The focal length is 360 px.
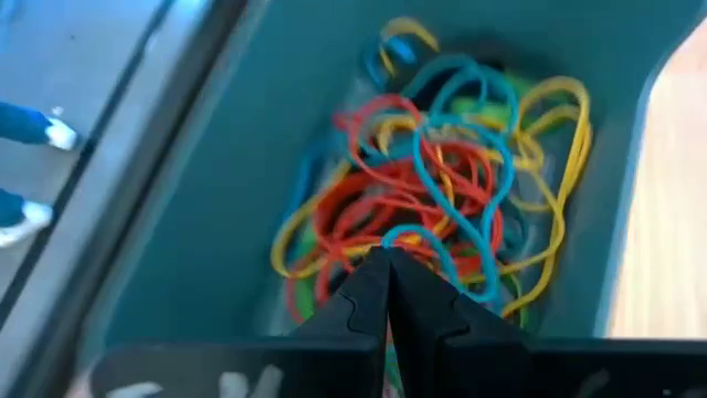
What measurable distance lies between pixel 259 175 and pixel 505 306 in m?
0.12

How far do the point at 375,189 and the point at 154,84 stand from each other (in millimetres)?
180

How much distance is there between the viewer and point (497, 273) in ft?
0.48

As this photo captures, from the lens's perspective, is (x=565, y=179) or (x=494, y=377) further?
(x=565, y=179)

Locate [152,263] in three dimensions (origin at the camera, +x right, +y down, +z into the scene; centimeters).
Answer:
(-6.8, 2.0, 11.9)

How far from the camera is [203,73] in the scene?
0.758 ft

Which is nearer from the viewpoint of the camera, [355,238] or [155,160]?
[355,238]

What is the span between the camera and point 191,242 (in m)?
0.13

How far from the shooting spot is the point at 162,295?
0.408 ft

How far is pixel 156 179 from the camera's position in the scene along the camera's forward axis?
21.3 cm

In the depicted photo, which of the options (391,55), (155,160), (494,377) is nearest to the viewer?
(494,377)

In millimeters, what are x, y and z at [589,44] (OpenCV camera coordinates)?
(96, -65, 145)

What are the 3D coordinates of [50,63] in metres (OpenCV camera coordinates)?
(-0.248, -0.113, 0.287)

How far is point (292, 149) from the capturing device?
0.17 metres

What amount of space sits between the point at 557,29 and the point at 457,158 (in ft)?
0.22

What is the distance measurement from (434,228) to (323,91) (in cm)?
8.8

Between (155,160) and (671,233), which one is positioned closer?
(671,233)

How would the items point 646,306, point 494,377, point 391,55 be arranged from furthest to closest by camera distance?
point 391,55, point 646,306, point 494,377

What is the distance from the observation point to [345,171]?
0.575 feet

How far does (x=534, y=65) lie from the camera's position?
16.8 cm

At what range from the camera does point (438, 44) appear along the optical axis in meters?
0.18

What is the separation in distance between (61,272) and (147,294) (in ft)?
0.47

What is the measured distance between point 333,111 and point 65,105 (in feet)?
0.72
